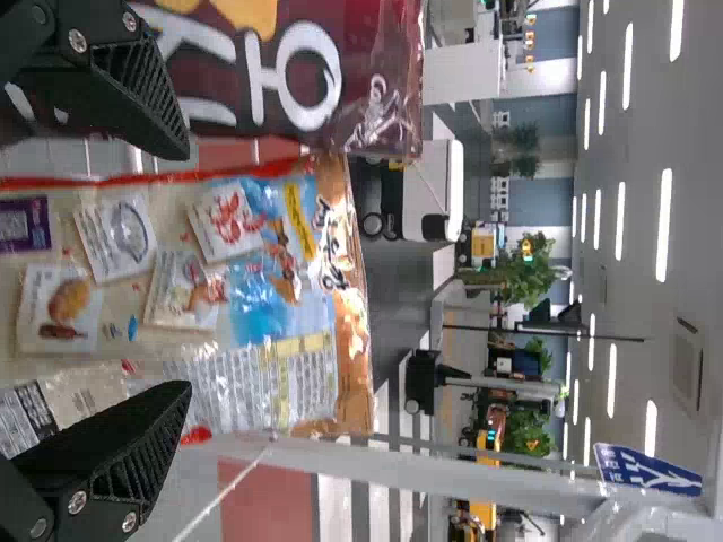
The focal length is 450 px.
What's the camera's distance to pixel (320,172) in mm?
Answer: around 255 mm
camera to pixel (51,304) distance pls
[mm]
Answer: around 195 mm
Seen from the camera, which is farther off, pixel (353,251) or pixel (154,193)?
Answer: pixel (353,251)
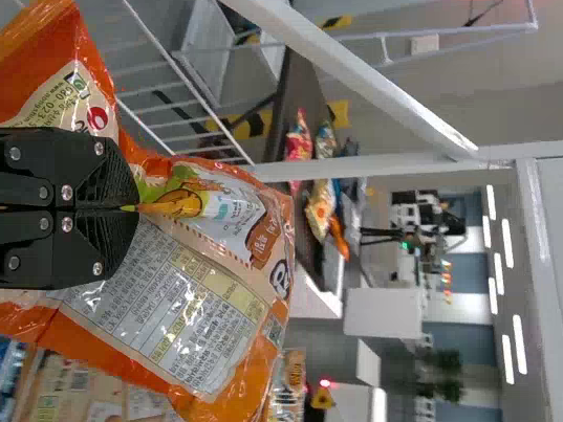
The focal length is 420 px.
What's the camera's distance to pixel (310,85) in mm?
Answer: around 1637 mm
camera to pixel (440,70) distance pls
[mm]
Answer: around 1824 mm
Seen from the camera, which is farther off, pixel (285,127) or pixel (432,81)?
Answer: pixel (432,81)
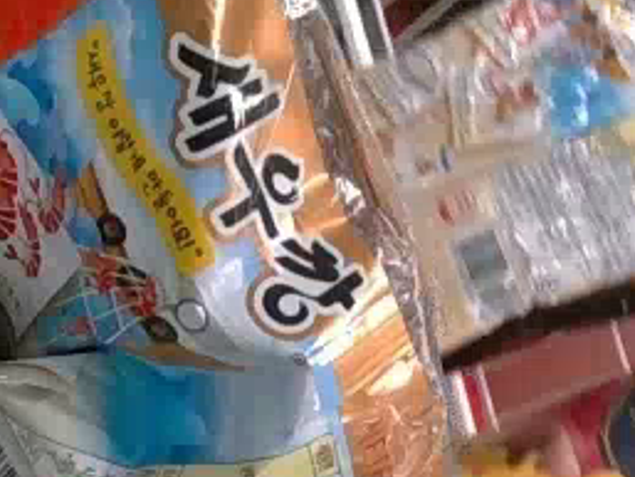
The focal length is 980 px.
What's the camera's distance to pixel (433,147) in mm?
Answer: around 404 mm
camera to pixel (445,221) distance pls
[mm]
Answer: around 388 mm
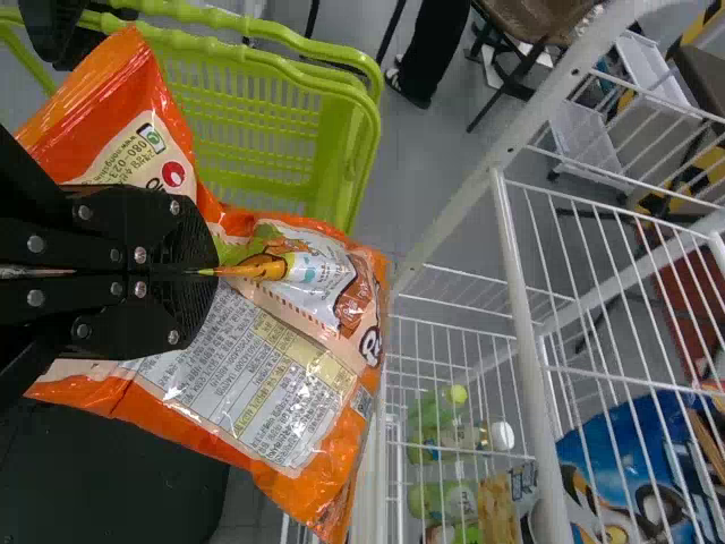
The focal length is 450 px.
What's the camera's distance to pixel (649,143) in mm?
Answer: around 2014 mm
camera to pixel (634,443) distance pls
[mm]
Answer: around 392 mm
